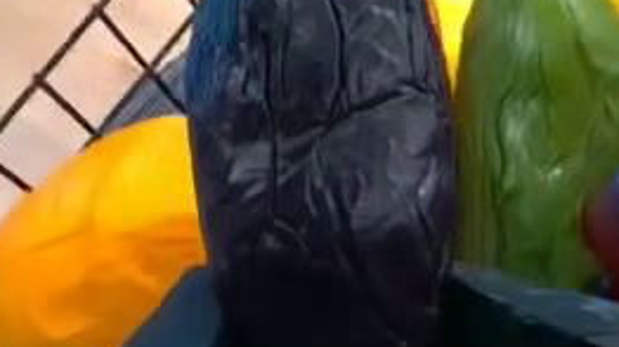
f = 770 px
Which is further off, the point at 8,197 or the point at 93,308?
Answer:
The point at 8,197.
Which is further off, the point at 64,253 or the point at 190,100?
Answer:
The point at 64,253.
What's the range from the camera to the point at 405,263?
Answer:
84 millimetres.
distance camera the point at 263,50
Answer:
85 millimetres.
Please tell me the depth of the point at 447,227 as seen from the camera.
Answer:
87 millimetres.
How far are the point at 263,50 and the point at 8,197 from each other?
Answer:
254 millimetres.
